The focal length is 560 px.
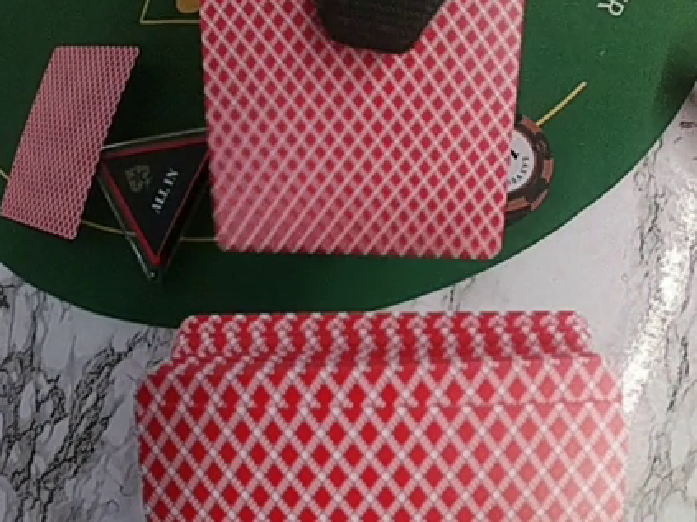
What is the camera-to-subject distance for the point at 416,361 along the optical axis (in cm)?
6.4

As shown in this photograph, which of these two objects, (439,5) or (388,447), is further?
(439,5)

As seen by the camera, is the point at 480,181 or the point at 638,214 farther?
the point at 638,214

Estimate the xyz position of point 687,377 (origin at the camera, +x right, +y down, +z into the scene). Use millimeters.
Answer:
(137, 45, 191)

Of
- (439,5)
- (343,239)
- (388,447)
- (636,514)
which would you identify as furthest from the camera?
(636,514)

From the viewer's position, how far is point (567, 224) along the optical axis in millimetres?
204

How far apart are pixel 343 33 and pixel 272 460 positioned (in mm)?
70

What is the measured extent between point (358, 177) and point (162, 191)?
139 mm

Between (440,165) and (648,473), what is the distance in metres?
0.169

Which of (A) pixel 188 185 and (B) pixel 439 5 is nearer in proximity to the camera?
(B) pixel 439 5

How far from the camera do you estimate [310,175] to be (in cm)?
10.8

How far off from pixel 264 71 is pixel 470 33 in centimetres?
3.9

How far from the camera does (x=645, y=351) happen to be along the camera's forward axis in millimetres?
195

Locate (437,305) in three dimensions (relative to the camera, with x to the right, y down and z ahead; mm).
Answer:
(34, 17, 209)

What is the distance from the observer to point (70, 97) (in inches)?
9.11

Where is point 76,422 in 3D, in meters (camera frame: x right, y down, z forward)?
(-0.126, 0.071, 0.227)

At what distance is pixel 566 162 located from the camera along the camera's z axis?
20.4 cm

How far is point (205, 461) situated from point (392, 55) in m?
0.075

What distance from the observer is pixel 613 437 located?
0.061m

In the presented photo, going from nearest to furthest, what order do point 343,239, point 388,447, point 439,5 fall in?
1. point 388,447
2. point 439,5
3. point 343,239

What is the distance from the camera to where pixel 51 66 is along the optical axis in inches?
9.47

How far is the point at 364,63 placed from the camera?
9.8cm

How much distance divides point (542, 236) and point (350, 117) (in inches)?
4.95
